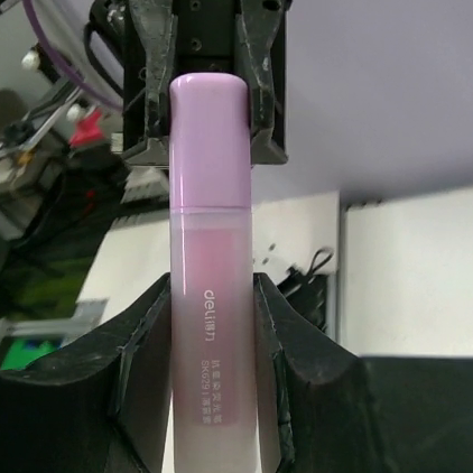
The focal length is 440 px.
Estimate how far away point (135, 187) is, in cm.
121.6
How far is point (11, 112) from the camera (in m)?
2.539
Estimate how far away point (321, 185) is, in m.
0.877
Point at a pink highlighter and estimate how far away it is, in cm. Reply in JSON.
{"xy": [212, 231], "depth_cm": 13.0}
